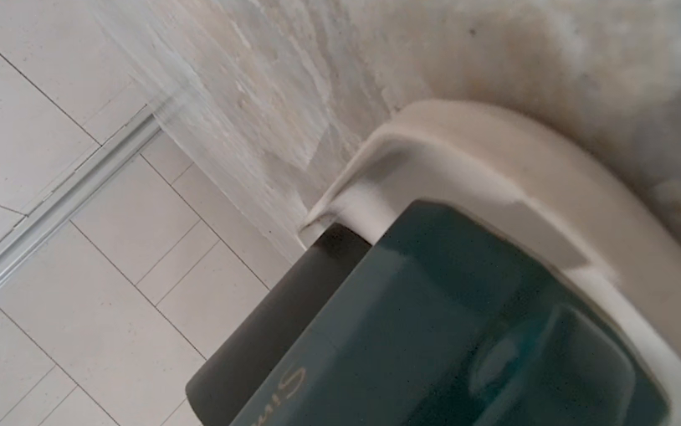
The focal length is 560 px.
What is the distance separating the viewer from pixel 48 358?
75.0 cm

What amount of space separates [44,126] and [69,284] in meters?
0.23

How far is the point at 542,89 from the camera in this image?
3.29 inches

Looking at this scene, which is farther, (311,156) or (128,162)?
(128,162)

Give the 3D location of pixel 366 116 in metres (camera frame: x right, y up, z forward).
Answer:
(0.007, 0.024, 0.151)

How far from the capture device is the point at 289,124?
0.22m

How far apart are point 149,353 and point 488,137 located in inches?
30.12

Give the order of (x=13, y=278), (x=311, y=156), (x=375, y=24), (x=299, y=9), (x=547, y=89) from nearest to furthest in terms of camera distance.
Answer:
1. (x=547, y=89)
2. (x=375, y=24)
3. (x=299, y=9)
4. (x=311, y=156)
5. (x=13, y=278)

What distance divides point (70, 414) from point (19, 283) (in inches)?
6.81

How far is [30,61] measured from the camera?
505 mm

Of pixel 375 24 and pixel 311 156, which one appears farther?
pixel 311 156

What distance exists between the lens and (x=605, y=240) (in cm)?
7.3

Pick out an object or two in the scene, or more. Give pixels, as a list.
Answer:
- teal mug [374,303]

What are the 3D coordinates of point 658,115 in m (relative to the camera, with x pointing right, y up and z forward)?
(0.040, 0.011, 0.069)

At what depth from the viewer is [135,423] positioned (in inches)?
29.86

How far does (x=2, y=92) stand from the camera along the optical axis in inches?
19.94

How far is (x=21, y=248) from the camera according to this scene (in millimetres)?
739

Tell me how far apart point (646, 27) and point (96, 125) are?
724mm
